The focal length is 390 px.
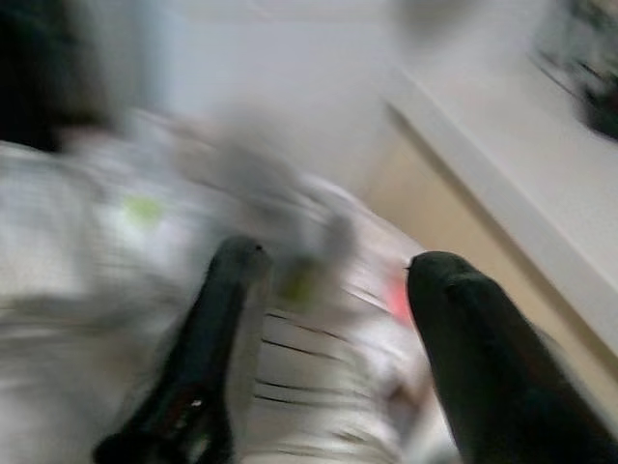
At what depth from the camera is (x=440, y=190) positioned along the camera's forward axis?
349mm

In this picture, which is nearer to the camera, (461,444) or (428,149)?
(461,444)

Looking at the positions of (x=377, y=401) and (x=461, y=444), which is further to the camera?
(x=377, y=401)

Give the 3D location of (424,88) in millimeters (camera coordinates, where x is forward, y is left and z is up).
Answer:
(325, -99, 118)

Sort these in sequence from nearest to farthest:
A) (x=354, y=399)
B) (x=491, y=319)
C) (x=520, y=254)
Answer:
(x=491, y=319), (x=354, y=399), (x=520, y=254)

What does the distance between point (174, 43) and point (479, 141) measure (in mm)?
228

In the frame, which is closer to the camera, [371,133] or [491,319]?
[491,319]

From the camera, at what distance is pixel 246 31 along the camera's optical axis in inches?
9.71

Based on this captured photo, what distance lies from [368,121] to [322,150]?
0.179 ft

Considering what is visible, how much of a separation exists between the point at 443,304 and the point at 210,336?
4.6 centimetres

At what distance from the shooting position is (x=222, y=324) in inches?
2.56

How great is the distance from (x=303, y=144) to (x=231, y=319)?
0.308m

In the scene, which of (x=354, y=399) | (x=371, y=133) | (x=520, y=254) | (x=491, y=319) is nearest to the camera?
(x=491, y=319)

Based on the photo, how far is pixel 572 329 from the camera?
27.7 centimetres

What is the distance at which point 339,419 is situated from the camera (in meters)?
0.215

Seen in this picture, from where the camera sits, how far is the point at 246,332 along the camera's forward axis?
7.1 cm

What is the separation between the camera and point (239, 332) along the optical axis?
6.7 cm

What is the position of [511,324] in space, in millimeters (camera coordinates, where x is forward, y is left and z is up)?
(66, -35, -16)

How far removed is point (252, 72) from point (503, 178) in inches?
7.76

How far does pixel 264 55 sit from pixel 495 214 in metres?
0.208

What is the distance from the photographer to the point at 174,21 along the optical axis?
22.3cm

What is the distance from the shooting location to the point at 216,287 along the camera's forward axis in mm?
73

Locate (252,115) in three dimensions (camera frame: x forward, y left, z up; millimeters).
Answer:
(300, 42, 87)
